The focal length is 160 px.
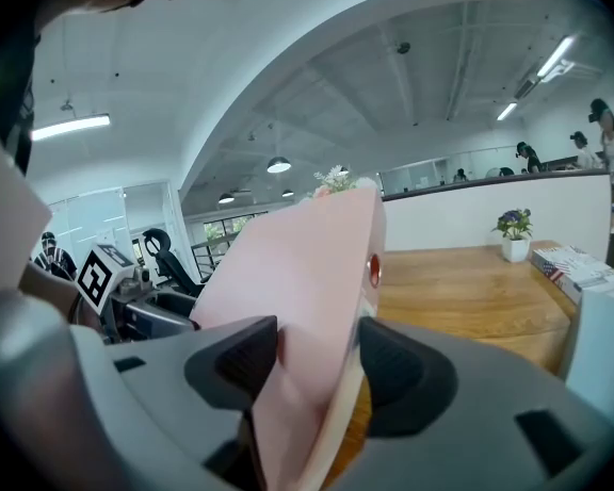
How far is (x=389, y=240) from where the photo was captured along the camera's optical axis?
2.107 feet

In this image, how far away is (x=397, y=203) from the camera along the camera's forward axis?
0.580 meters

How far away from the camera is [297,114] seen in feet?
9.787

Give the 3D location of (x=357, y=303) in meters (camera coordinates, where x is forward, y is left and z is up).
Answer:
(0.092, -0.030, -0.035)

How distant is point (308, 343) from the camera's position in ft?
0.305

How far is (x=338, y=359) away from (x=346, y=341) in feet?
0.038

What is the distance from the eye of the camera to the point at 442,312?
0.242 m

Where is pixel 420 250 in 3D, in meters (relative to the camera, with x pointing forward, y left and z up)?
(0.557, -0.452, -0.026)

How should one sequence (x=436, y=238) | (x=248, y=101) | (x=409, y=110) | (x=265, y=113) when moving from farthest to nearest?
(x=409, y=110) > (x=265, y=113) > (x=248, y=101) > (x=436, y=238)

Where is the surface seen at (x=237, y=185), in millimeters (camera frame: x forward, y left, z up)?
(5362, 2542, 2131)

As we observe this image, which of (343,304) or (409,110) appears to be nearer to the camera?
(343,304)

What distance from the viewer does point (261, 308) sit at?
0.117 metres

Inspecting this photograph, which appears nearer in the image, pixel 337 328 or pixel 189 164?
pixel 337 328

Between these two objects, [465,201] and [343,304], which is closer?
[343,304]

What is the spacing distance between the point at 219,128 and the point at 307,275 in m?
2.039

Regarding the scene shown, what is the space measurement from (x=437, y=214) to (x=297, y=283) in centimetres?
64.5

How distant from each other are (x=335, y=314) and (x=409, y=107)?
5.539 m

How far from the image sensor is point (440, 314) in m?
0.240

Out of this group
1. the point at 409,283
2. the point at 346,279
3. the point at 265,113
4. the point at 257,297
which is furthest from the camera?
the point at 265,113

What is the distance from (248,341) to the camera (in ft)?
0.238

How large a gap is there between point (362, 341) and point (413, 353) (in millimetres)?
40

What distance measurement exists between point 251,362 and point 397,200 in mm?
682

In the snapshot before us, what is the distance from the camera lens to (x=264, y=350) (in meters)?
0.085
